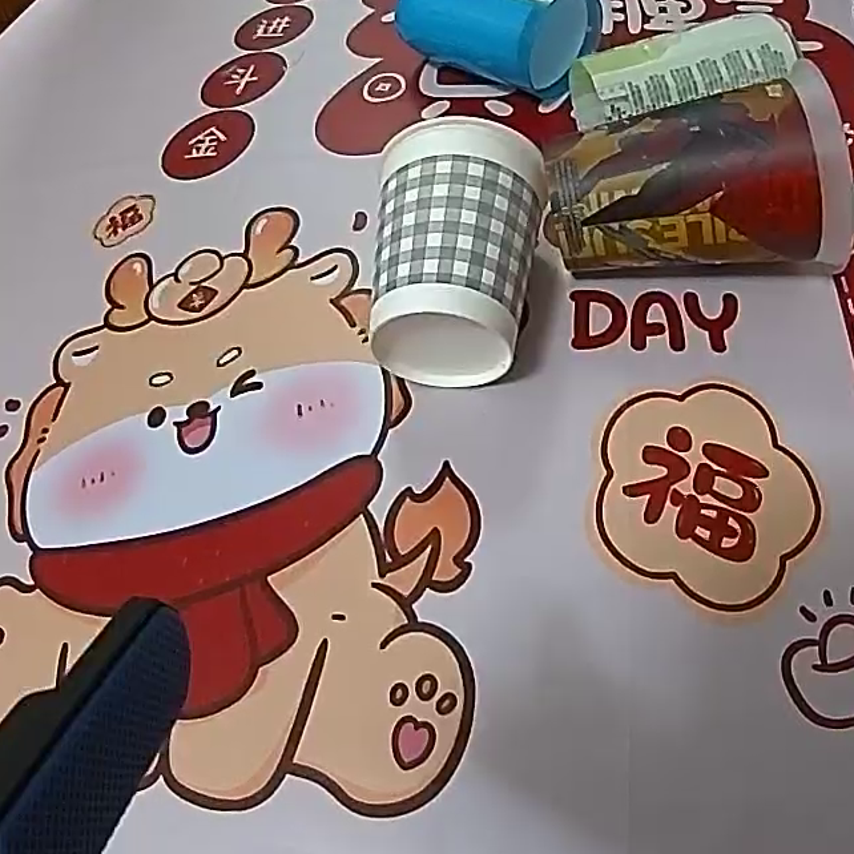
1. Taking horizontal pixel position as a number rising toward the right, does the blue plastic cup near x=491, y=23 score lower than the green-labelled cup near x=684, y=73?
Yes
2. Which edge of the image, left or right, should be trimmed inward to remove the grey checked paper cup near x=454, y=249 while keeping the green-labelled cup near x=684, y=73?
Left
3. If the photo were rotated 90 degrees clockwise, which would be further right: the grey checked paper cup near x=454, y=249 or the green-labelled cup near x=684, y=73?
The green-labelled cup
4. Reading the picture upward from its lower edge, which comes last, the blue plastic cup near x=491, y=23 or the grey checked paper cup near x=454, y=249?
The blue plastic cup
